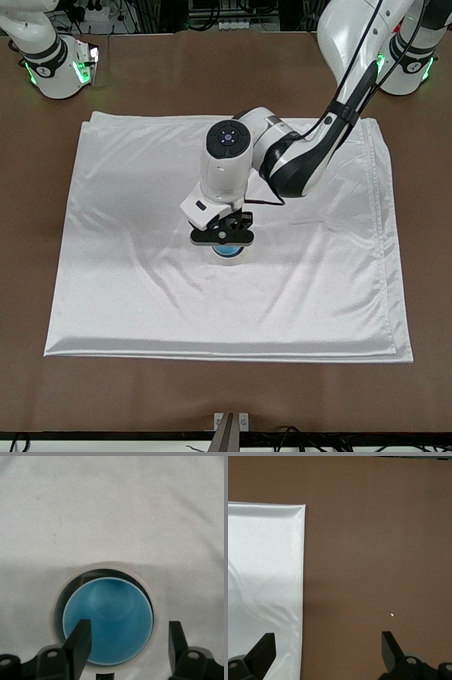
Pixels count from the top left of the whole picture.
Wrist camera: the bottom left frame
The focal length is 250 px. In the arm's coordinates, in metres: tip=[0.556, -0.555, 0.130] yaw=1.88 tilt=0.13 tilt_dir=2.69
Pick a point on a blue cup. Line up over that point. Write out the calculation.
Blue cup: pixel (107, 622)
Where the gripper would land: (127, 609)
Gap right in the picture ~ -0.020 m
Gap up in the picture ~ -0.011 m
Picture right, in the arm's axes = (cos(yaw), sin(yaw)) = (cos(1.88), sin(1.88)) = (-0.304, 0.953)
Picture up, in the arm's axes = (-sin(yaw), cos(yaw)) = (-0.953, -0.304)
Move = gap right * picture right + gap up * picture up = -0.020 * (-0.304, 0.953) + (-0.011) * (-0.953, -0.304) = (0.017, -0.016) m
Goal = tip + move = (0.556, -0.555) + (0.017, -0.016) = (0.573, -0.571) m
Length of the move = sqrt(0.017**2 + (-0.016)**2) = 0.023 m
Lined up before the move (within 0.02 m)? 0.023 >= 0.02, so no
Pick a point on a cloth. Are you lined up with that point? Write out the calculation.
Cloth: pixel (194, 486)
Where the gripper would land: (127, 609)
Gap right in the picture ~ 0.084 m
Gap up in the picture ~ 0.135 m
Picture right, in the arm's axes = (cos(yaw), sin(yaw)) = (cos(1.88), sin(1.88)) = (-0.304, 0.953)
Picture up, in the arm's axes = (-sin(yaw), cos(yaw)) = (-0.953, -0.304)
Move = gap right * picture right + gap up * picture up = 0.084 * (-0.304, 0.953) + 0.135 * (-0.953, -0.304) = (-0.154, 0.039) m
Goal = tip + move = (0.556, -0.555) + (-0.154, 0.039) = (0.402, -0.516) m
Length of the move = sqrt((-0.154)**2 + 0.039**2) = 0.159 m
Lined up (within 0.02 m)? 0.159 >= 0.02, so no
